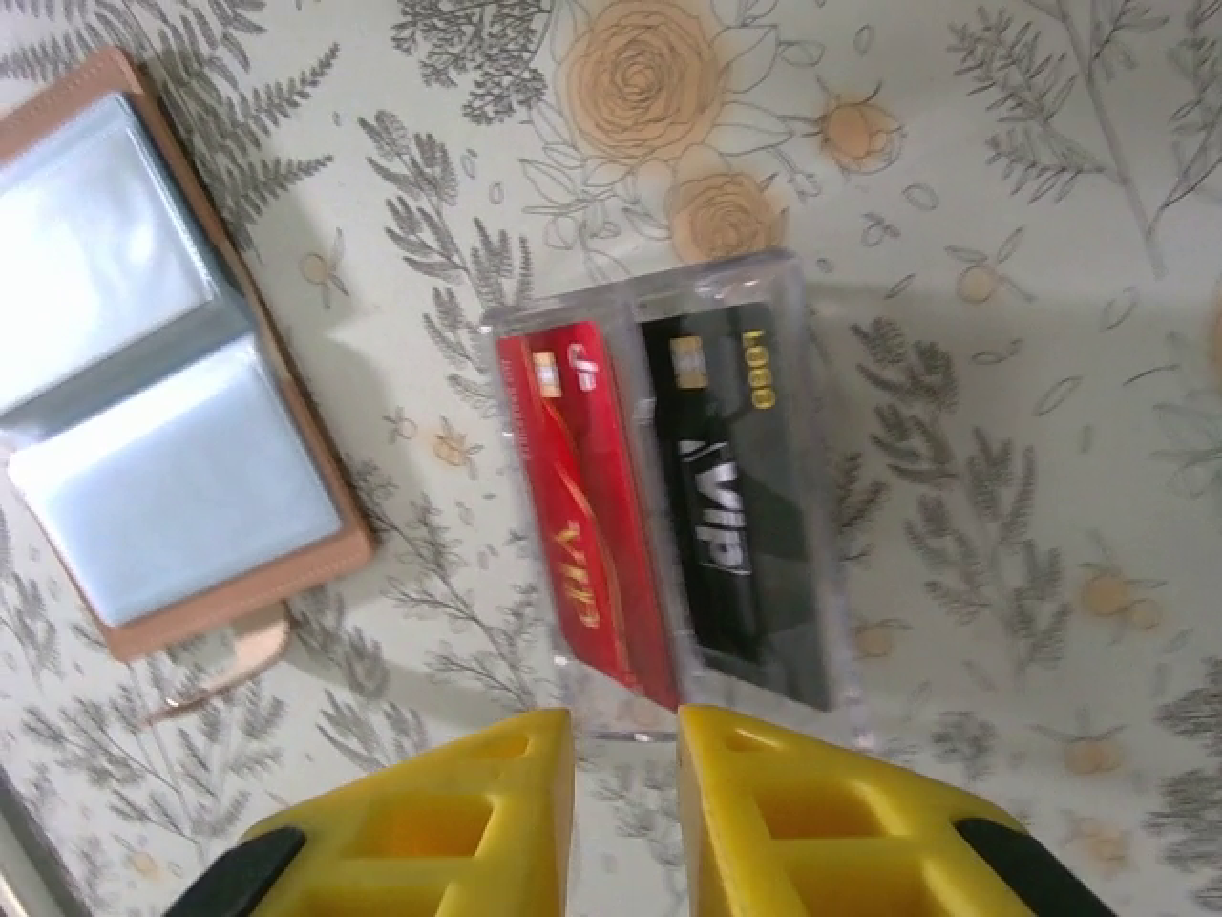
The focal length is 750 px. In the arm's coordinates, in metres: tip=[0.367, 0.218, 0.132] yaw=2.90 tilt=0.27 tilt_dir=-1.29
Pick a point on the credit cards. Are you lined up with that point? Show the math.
Credit cards: at (583, 507)
Spot straight below the gripper: (666, 555)
Offset right in the image ≈ -0.021 m
Offset up in the image ≈ 0.006 m
Image right, in the arm's axes = (cos(yaw), sin(yaw)) = (cos(2.90), sin(2.90)) = (-0.971, 0.239)
Image up, in the arm's axes = (-sin(yaw), cos(yaw)) = (-0.239, -0.971)
Move = offset right * image right + offset up * image up = -0.021 * (-0.971, 0.239) + 0.006 * (-0.239, -0.971) = (0.019, -0.011) m
Target = tip + move = (0.367, 0.218) + (0.019, -0.011) = (0.386, 0.207) m
Distance to move = sqrt(0.019^2 + (-0.011)^2) = 0.022 m
Lined up (within 0.02 m)? 0.022 >= 0.02, so no
